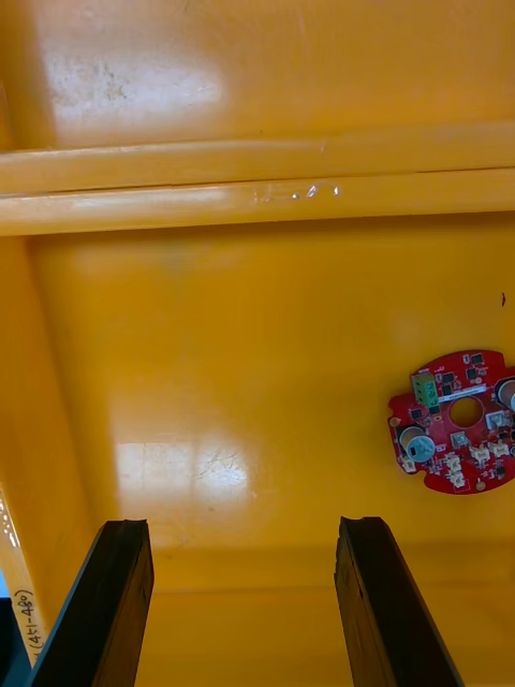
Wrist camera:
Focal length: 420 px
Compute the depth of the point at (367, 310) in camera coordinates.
23.9 cm
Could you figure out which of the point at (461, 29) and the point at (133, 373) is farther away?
the point at (133, 373)
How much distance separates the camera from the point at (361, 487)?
28.0 cm
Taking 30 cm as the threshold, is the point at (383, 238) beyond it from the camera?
no
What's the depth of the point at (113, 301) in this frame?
24.0 cm
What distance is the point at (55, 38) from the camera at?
19.7 cm
